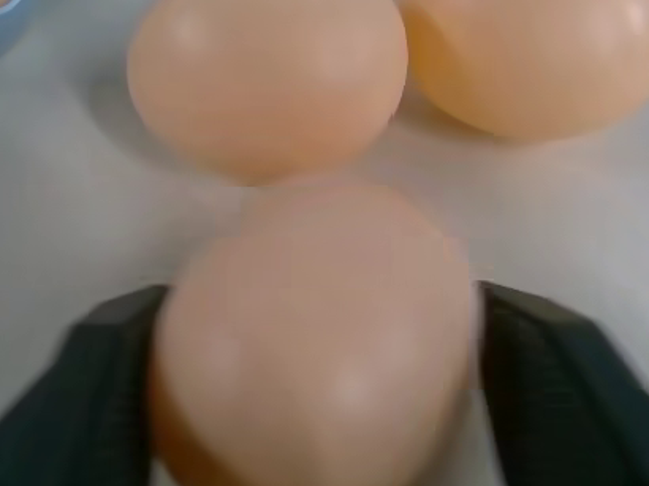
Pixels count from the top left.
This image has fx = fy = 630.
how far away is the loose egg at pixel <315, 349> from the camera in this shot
7.0 centimetres.
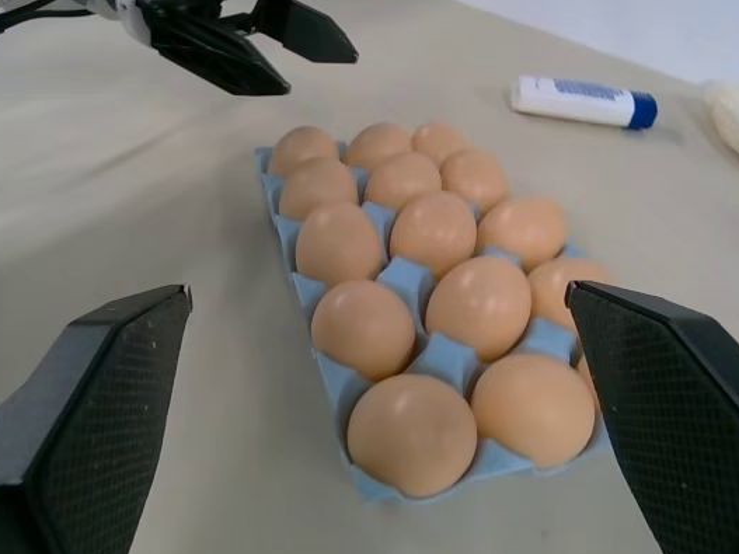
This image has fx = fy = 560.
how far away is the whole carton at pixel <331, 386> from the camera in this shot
20.3 centimetres.
